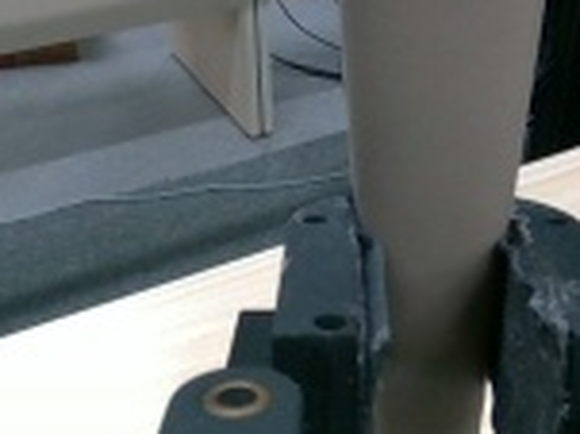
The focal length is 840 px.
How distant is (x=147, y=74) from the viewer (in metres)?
2.42

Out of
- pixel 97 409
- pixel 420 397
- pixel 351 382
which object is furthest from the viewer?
pixel 97 409

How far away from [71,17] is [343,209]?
1744 mm

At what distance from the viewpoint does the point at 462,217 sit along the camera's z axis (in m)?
0.09

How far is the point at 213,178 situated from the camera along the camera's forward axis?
6.507 feet

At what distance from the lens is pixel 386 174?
90 mm

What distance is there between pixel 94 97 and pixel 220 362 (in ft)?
6.22

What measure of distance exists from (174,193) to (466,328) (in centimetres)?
184.3

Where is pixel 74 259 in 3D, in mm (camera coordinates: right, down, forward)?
(-432, 85, 1738)

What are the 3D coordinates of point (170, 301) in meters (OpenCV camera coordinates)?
(-0.078, 0.056, 0.564)

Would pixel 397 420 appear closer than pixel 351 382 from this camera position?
No

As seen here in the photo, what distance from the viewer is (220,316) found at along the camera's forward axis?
54.8cm

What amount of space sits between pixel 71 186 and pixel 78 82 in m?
0.54

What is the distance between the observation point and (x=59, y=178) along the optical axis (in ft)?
6.51

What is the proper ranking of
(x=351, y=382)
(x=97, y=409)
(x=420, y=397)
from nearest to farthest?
(x=351, y=382) → (x=420, y=397) → (x=97, y=409)

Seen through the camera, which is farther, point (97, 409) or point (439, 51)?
point (97, 409)

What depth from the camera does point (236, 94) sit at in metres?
2.13

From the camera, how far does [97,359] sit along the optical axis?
20.55 inches

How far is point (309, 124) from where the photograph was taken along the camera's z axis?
2187mm

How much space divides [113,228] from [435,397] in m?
1.76

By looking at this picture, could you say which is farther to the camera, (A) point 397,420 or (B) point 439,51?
(A) point 397,420

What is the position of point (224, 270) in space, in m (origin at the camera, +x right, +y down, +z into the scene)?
(-0.044, 0.037, 0.586)

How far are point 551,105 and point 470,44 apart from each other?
161.1 cm
